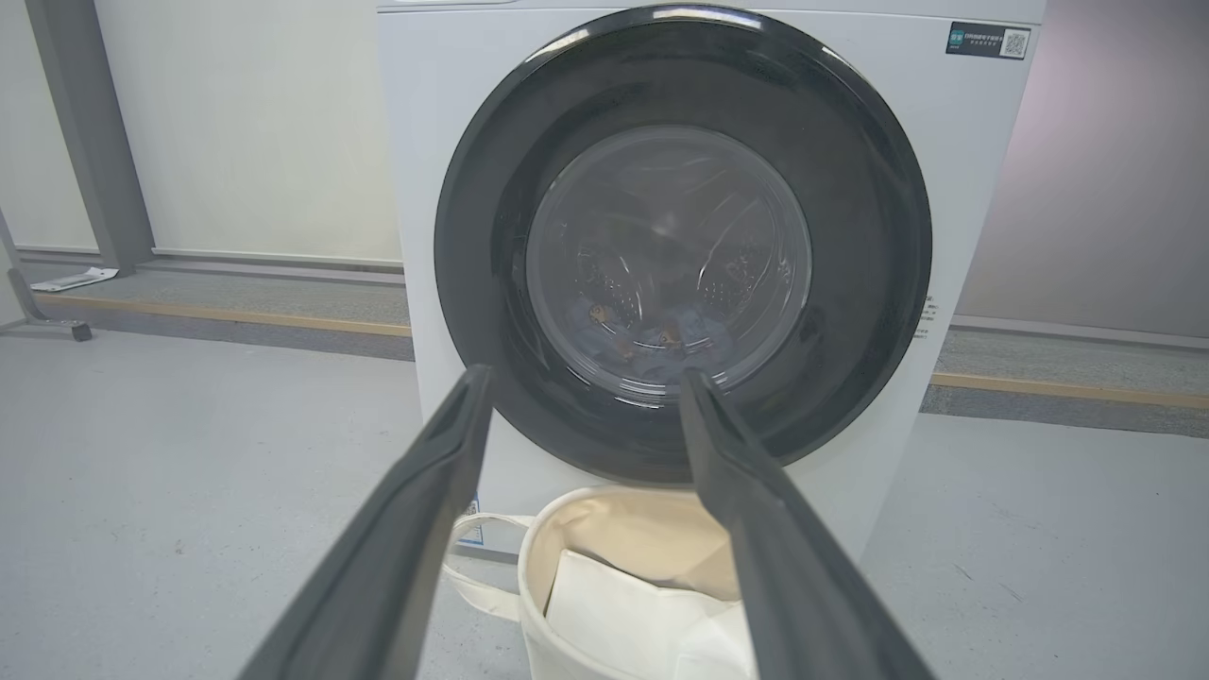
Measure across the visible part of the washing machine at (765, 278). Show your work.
True size ≈ 59.4 cm
Edges: (406, 278), (963, 278)
Size in the image = 963 - 406 = 557 px
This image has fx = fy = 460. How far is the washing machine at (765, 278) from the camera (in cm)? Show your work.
Distance from the camera = focal length · true size / size in the image = 460 · 59.4 / 557 = 49.1 cm
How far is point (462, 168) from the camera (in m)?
0.454
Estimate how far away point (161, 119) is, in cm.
166.0
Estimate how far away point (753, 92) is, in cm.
39.1
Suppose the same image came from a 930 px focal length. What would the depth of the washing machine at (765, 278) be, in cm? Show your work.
Distance from the camera = focal length · true size / size in the image = 930 · 59.4 / 557 = 99.2 cm
